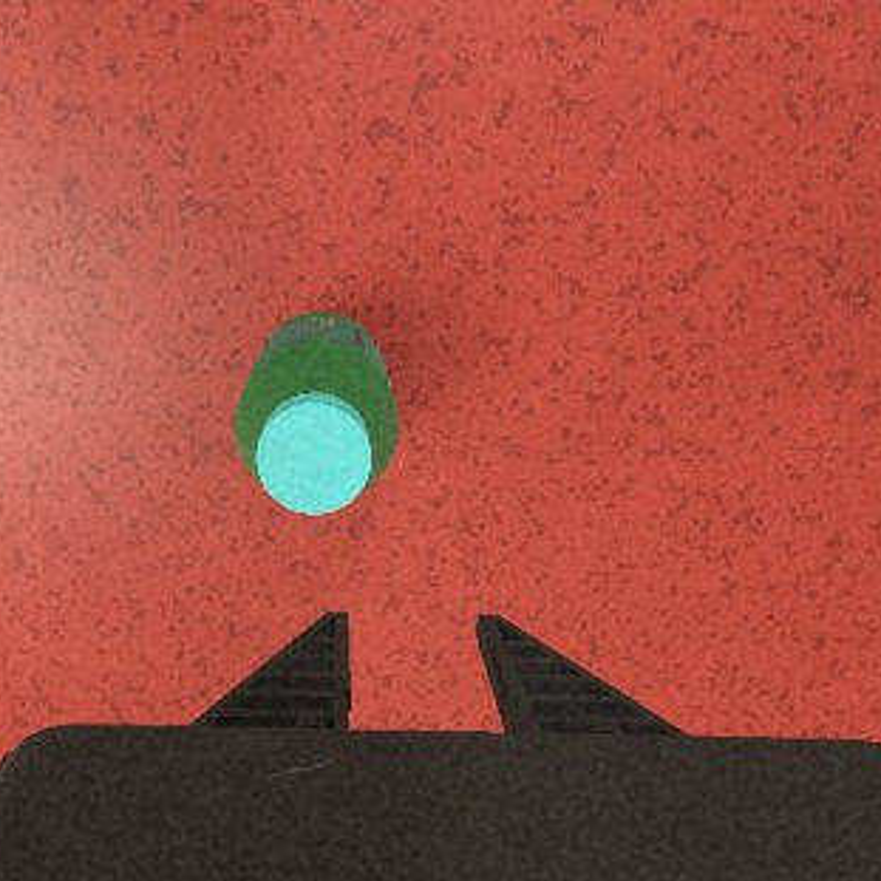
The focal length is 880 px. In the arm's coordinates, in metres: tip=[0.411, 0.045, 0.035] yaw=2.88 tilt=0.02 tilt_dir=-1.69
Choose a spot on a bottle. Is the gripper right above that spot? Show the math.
Bottle: at (315, 423)
Spot straight below the gripper: (383, 454)
Offset right in the image ≈ -0.019 m
Offset up in the image ≈ 0.016 m
Image right, in the arm's axes = (cos(yaw), sin(yaw)) = (cos(2.88), sin(2.88)) = (-0.966, 0.259)
Image up, in the arm's axes = (-sin(yaw), cos(yaw)) = (-0.259, -0.966)
Move = offset right × image right + offset up × image up = -0.019 × (-0.966, 0.259) + 0.016 × (-0.259, -0.966) = (0.014, -0.020) m
Target = tip + move = (0.411, 0.045) + (0.014, -0.020) = (0.425, 0.025) m
Length of the move = √(0.014² + (-0.020)²) = 0.024 m
Lined up (within 0.02 m)? 0.024 ≥ 0.02, so no
